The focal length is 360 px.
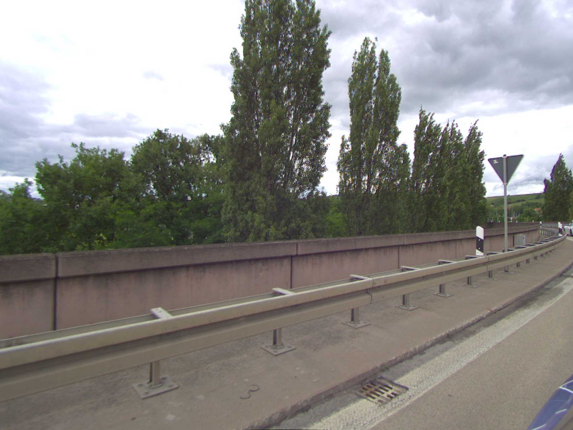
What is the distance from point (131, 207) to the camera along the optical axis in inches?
897

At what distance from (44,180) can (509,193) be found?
76.5ft

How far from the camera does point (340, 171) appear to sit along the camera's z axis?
2848 centimetres

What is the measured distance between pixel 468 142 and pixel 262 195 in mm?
48340

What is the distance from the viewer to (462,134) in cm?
4504

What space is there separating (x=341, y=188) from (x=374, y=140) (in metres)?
4.61

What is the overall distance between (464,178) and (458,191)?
1.61m

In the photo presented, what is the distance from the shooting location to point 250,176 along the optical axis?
18379mm

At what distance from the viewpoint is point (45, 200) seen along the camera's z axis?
19676 millimetres

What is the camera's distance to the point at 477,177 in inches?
2062

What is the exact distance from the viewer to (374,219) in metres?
30.9

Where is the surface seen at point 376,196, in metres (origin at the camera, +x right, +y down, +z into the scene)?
(7.89, -1.55, 31.10)

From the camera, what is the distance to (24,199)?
2046cm

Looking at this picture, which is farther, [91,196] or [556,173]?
[556,173]

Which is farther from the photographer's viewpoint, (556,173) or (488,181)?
(556,173)

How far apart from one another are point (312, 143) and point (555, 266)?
11428 mm

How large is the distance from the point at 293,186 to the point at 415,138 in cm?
2317

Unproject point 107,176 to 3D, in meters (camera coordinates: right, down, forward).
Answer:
(-12.01, -2.52, 23.81)

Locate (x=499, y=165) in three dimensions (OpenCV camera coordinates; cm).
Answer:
(565, -126, 944)

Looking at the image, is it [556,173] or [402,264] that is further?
[556,173]

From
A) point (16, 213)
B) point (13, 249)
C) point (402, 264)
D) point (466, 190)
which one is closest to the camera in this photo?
point (402, 264)

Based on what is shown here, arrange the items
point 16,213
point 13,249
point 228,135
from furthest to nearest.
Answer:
point 13,249
point 16,213
point 228,135

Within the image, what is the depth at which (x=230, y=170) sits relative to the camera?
17608 millimetres
